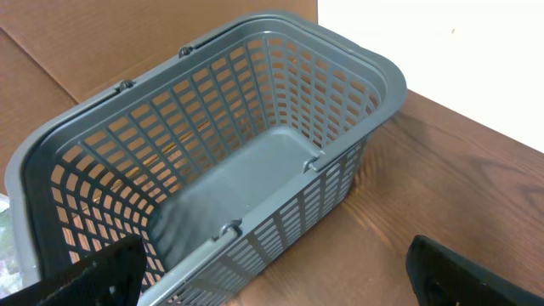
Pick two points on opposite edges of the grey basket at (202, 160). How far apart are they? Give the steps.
Actual size ≈ 42.2 cm
Edges: (23, 274), (396, 67)
Apparent size = √((396 - 23)² + (274 - 67)²) = 427 px
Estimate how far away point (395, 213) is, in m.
0.504
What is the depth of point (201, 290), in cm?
30.6
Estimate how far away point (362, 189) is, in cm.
54.1
